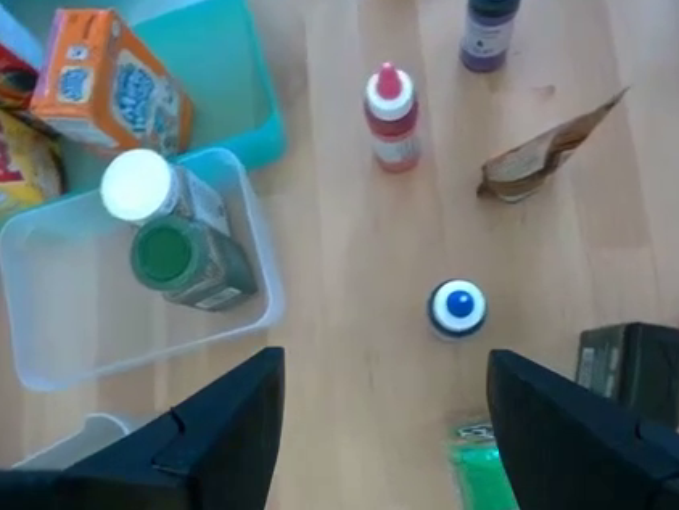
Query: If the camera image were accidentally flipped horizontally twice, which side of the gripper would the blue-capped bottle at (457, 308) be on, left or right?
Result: Right
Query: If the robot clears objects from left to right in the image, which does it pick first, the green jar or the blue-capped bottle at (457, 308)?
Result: The green jar
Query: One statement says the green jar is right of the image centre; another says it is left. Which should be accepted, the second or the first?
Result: The second
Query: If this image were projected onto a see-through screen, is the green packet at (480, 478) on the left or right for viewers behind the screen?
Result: Left
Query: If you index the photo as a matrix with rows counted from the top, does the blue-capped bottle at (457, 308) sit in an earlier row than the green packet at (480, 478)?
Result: Yes
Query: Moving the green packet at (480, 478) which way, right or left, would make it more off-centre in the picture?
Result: Right
